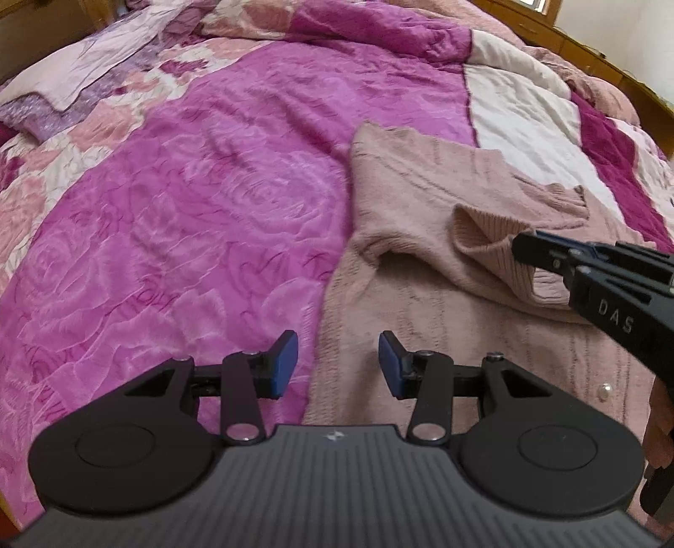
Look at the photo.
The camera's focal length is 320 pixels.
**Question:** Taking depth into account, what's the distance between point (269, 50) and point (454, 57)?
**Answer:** 39.9cm

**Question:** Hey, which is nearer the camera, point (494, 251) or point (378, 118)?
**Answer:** point (494, 251)

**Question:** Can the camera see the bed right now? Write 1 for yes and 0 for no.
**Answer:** 1

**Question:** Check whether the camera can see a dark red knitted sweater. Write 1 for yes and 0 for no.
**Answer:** 0

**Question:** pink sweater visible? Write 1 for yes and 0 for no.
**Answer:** 1

